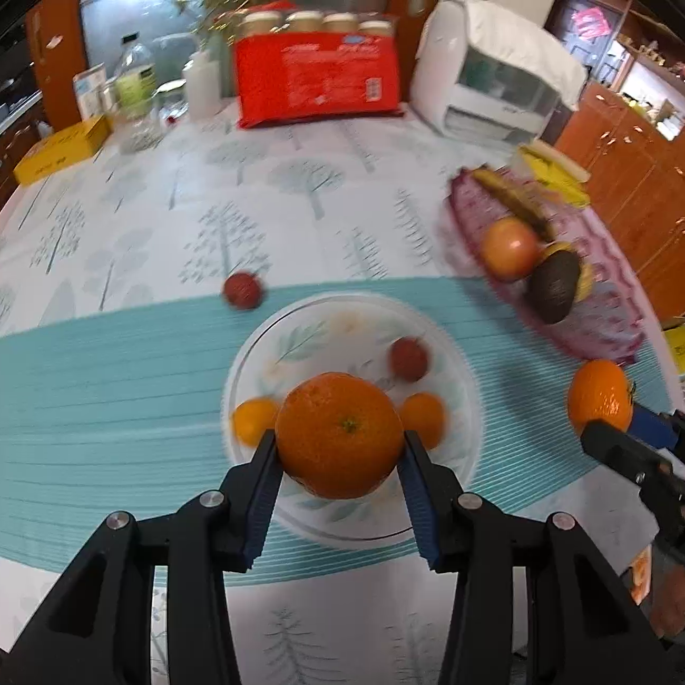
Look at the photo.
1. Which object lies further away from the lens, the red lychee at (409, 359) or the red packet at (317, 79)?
The farther one is the red packet.
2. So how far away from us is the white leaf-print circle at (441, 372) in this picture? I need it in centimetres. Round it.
26 centimetres.
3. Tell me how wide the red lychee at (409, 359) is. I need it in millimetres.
roughly 32 millimetres
